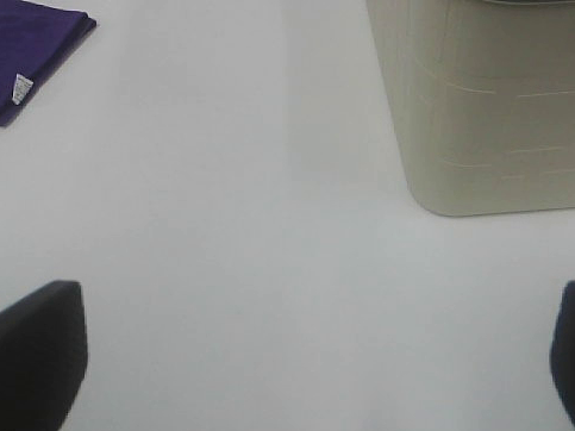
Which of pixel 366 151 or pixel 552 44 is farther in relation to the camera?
pixel 366 151

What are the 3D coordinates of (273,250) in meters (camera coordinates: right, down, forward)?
(-0.010, 0.025, 0.424)

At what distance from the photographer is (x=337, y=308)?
39.4 cm

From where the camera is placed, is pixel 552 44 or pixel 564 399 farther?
pixel 552 44

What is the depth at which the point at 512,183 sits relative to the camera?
1.284 feet

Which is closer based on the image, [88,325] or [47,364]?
[47,364]

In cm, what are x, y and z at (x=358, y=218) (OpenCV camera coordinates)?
(5.2, 0.2, 43.5)

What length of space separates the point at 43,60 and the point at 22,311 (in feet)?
1.633

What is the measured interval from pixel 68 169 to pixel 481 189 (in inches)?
12.40

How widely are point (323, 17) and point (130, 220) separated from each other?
0.284m

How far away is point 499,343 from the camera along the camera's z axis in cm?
37.3

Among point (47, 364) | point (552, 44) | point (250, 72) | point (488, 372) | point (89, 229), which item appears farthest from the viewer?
point (250, 72)

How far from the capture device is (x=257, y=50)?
0.554 m

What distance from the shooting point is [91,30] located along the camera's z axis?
23.05 inches

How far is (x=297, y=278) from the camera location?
41.0 cm

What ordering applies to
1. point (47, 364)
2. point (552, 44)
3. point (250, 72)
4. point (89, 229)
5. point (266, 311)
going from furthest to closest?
point (250, 72)
point (89, 229)
point (266, 311)
point (552, 44)
point (47, 364)

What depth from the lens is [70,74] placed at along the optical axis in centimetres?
54.8

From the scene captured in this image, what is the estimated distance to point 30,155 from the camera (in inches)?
19.35

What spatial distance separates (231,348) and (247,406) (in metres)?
0.038

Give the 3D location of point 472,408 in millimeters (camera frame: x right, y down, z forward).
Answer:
(107, 112, 352)

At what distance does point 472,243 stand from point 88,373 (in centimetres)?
26.4

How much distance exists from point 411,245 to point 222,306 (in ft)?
0.449

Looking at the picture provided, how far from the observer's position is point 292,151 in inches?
18.80
